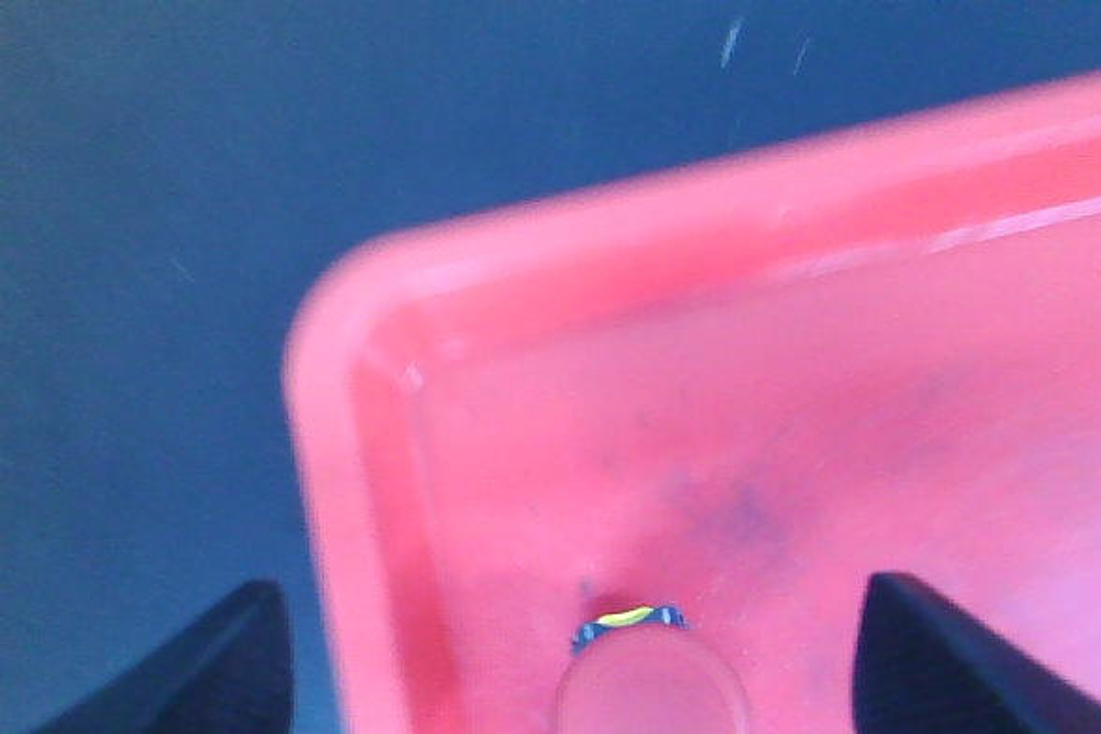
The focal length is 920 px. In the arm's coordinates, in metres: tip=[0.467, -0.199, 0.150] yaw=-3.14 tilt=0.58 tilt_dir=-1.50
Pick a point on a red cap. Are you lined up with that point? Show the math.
Red cap: pixel (654, 733)
Where the gripper would land: (589, 624)
Gap right in the picture ≈ 0.013 m
Gap up in the picture ≈ -0.020 m
Picture right, in the arm's axes = (cos(yaw), sin(yaw)) = (cos(-3.14), sin(-3.14)) = (-1.000, -0.002)
Picture up, in the arm's axes = (-sin(yaw), cos(yaw)) = (0.002, -1.000)
Move = gap right × picture right + gap up × picture up = 0.013 × (-1.000, -0.002) + (-0.020) × (0.002, -1.000) = (-0.013, 0.020) m
Target = tip + move = (0.467, -0.199) + (-0.013, 0.020) = (0.454, -0.179) m
Distance to move = √((-0.013)² + 0.020²) = 0.024 m
Lined up (within 0.02 m)? 0.024 ≥ 0.02, so no
